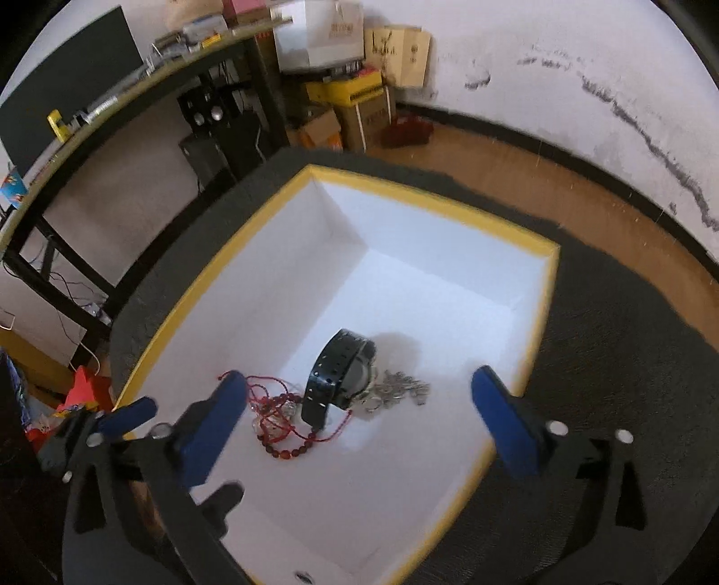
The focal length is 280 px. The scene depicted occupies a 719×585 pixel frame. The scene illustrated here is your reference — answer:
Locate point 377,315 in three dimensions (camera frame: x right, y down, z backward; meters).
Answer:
(0.017, 0.021, -0.277)

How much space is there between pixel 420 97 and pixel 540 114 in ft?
2.226

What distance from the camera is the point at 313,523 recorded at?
180mm

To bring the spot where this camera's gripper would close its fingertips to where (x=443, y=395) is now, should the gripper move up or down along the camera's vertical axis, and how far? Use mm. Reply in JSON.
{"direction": "down", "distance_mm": 53}

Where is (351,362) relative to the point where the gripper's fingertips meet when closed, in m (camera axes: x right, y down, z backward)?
(-0.008, 0.014, -0.071)

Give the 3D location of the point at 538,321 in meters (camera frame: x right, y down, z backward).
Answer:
(0.107, 0.016, -0.142)

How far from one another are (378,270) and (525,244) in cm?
16.5

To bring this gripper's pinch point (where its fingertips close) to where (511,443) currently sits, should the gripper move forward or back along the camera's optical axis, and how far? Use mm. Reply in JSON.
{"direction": "back", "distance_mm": 58}

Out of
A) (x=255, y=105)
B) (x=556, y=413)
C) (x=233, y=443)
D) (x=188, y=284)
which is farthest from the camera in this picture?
(x=255, y=105)

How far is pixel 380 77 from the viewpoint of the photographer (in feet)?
3.134

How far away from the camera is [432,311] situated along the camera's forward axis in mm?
269

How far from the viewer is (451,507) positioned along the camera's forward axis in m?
0.107

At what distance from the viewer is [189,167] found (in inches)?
39.14

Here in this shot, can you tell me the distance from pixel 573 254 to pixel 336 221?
30.9cm

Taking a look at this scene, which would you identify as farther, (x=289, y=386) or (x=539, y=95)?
(x=539, y=95)

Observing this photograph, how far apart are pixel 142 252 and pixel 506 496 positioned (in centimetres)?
150.2

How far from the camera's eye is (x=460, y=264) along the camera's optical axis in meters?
0.244

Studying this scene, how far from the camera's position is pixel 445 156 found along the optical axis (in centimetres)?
114.4

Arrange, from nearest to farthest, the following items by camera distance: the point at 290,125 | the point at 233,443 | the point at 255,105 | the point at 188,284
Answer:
the point at 233,443 < the point at 188,284 < the point at 255,105 < the point at 290,125

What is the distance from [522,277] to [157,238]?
141.9cm

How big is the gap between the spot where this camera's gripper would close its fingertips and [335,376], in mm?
70

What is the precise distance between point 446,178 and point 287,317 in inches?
12.09

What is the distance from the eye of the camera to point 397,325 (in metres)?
0.268

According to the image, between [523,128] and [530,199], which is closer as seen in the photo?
[530,199]

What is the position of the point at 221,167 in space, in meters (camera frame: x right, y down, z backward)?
(-0.532, -0.485, -0.870)

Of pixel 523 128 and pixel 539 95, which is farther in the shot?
pixel 523 128

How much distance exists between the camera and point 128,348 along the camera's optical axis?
12.10 inches
